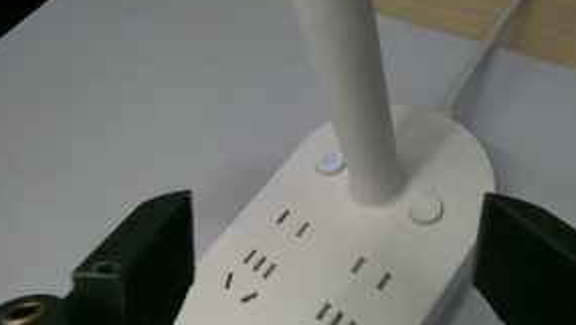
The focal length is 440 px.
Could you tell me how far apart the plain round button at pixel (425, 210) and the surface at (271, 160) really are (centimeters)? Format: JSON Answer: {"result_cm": 11.0}
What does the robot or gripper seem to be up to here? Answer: The gripper seems to be approaching a white power strip, perhaps to press a button or use a socket.
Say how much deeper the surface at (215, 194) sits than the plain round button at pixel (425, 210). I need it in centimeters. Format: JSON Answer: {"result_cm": 8.1}
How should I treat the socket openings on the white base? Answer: Keep fingers, metal objects and liquids away from them, and only insert a matching plug.
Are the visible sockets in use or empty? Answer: Empty, nothing plugged in
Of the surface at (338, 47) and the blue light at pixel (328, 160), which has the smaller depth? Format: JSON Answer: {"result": "surface at (338, 47)"}
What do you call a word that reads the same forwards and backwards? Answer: A palindrome
